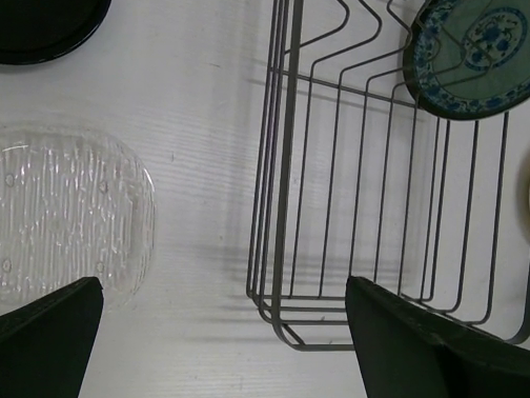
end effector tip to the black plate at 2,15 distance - 26.6 cm.
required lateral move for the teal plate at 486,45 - Right.
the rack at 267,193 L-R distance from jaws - Right: 3.4 cm.
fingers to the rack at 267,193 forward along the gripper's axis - 18.3 cm.
